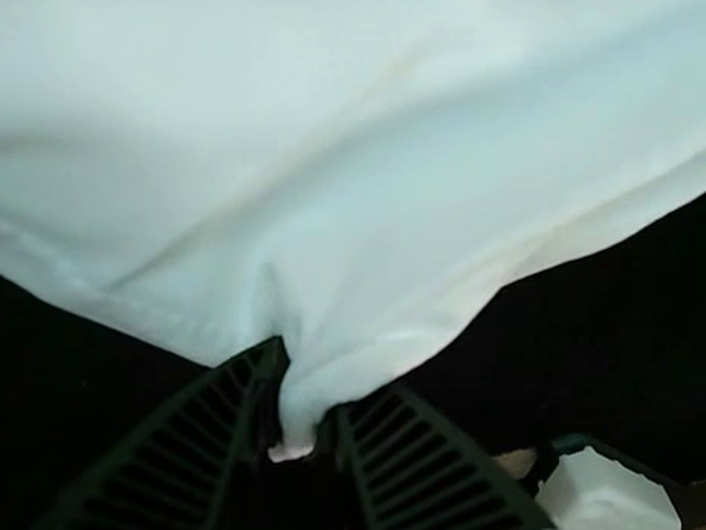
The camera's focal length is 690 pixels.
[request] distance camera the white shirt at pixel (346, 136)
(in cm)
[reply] Roughly 13.7 centimetres from the viewpoint.
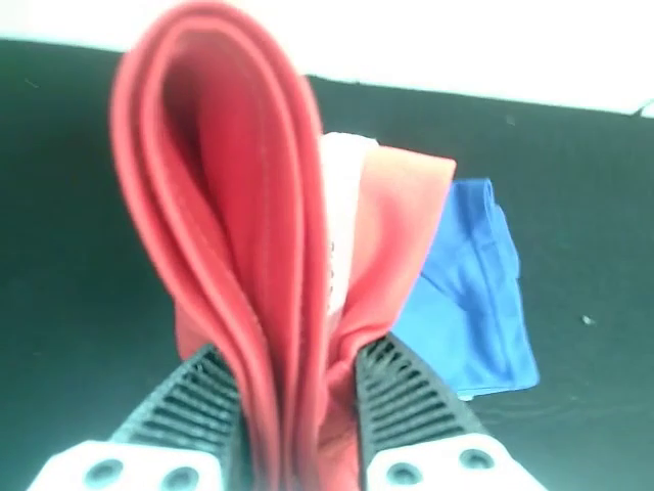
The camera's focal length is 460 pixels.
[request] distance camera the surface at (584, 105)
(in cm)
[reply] Roughly 48.6 centimetres from the viewpoint.
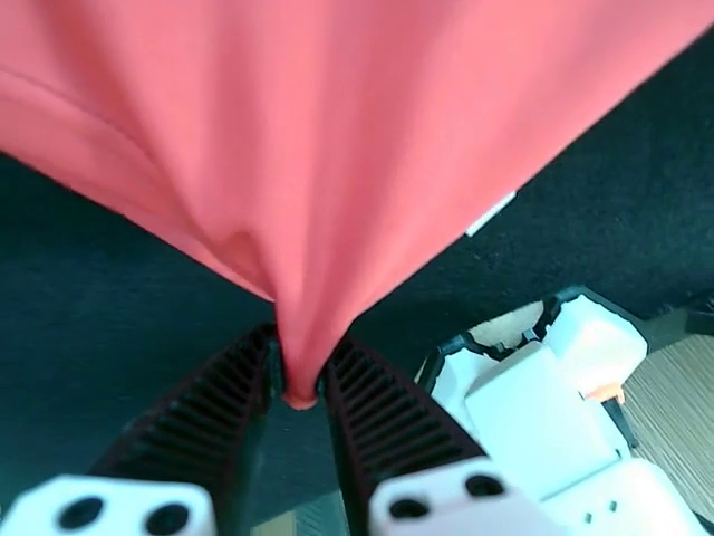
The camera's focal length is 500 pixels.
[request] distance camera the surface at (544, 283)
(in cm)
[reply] Roughly 21.4 centimetres from the viewpoint.
